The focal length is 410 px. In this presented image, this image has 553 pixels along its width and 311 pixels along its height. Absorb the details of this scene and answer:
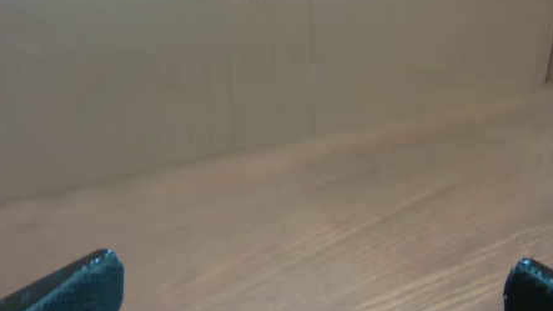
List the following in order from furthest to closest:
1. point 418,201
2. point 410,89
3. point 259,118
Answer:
point 410,89
point 259,118
point 418,201

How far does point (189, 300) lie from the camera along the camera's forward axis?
40.3cm

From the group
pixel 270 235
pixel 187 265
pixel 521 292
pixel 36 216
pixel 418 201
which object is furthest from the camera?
pixel 36 216

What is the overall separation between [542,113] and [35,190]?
2.958 ft

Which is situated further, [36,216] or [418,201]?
[36,216]

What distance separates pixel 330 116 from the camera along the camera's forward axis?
0.738m

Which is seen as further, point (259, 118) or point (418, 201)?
point (259, 118)

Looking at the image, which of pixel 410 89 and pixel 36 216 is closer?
pixel 36 216

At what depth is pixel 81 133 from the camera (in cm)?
58.9

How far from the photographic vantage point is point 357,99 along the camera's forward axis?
744mm

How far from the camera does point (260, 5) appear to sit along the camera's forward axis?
1.985ft

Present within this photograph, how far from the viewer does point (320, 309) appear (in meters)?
0.378

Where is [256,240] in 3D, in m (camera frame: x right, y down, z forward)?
(-0.021, 0.097, 0.477)

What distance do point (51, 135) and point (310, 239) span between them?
377mm

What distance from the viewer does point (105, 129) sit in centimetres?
59.9

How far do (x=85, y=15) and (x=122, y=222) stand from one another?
266 millimetres

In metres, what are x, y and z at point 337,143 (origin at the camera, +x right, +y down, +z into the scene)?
(0.108, -0.022, 0.706)

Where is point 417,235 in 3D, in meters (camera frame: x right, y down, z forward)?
(0.164, 0.093, 0.462)

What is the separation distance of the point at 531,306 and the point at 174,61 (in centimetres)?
57.4

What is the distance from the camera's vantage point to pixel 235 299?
0.399 meters

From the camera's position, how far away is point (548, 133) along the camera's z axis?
0.684 m

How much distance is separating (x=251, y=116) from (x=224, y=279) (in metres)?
0.314

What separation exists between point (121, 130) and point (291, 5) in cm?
31.6
